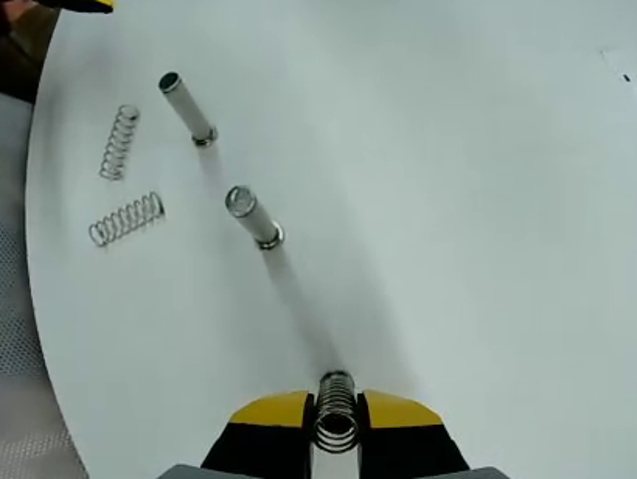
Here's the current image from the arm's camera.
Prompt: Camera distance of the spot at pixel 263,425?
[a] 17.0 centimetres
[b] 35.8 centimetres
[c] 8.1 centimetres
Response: c

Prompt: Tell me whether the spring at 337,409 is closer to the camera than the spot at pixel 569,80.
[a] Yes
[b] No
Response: a

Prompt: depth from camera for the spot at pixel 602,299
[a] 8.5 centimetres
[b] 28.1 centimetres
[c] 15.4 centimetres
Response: c

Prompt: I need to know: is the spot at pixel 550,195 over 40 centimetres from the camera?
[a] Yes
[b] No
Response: b

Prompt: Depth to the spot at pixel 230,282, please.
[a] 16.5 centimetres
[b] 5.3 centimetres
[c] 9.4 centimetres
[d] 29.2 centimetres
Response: a

